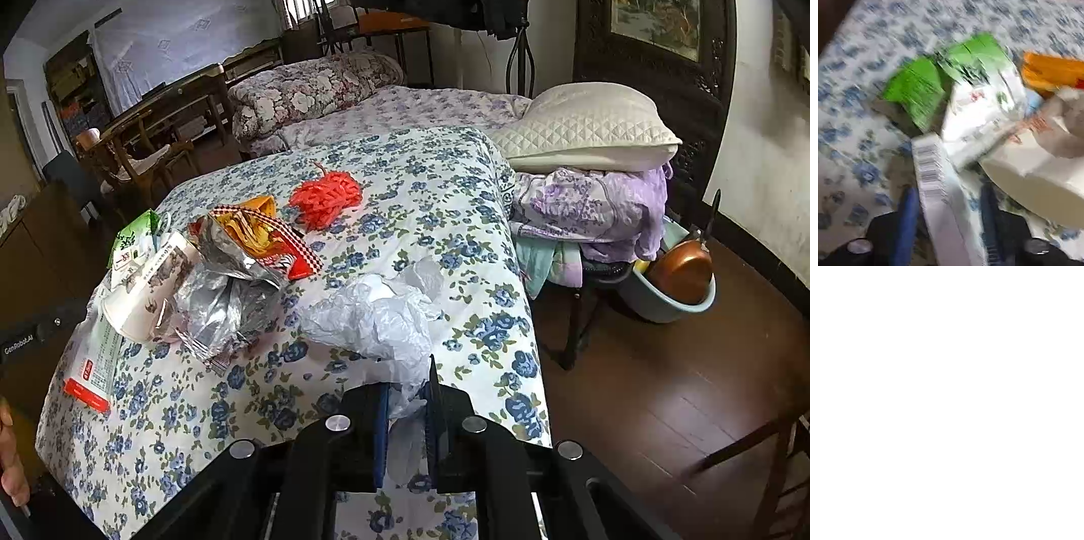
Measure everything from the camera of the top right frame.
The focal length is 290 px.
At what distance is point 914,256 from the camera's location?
161 millimetres

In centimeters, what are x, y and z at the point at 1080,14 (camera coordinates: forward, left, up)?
(34.5, -18.3, 16.5)

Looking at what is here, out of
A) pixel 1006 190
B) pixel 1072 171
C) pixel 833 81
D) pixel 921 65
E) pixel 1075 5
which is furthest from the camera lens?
pixel 1075 5

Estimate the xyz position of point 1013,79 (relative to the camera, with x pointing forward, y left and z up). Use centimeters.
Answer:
(18.1, -4.1, 3.5)

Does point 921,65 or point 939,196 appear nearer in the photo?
point 939,196

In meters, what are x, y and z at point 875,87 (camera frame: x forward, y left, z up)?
(0.247, 0.068, 0.041)

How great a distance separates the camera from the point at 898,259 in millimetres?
77

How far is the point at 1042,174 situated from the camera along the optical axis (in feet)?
0.425

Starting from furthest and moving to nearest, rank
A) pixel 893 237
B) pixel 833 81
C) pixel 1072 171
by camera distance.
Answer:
pixel 833 81 → pixel 1072 171 → pixel 893 237

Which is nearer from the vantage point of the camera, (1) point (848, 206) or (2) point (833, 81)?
(1) point (848, 206)

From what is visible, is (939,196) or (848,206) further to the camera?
(848,206)

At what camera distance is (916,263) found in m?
0.158

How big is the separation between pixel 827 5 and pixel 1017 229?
1627mm

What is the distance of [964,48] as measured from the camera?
183mm

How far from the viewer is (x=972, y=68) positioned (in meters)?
0.178

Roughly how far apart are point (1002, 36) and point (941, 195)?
8.81 inches

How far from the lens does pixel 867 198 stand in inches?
7.22

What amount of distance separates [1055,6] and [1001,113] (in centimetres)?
26.7

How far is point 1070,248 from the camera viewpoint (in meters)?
0.162

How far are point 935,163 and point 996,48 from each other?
0.301ft

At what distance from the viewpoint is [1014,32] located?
0.307m

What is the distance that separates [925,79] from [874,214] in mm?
94
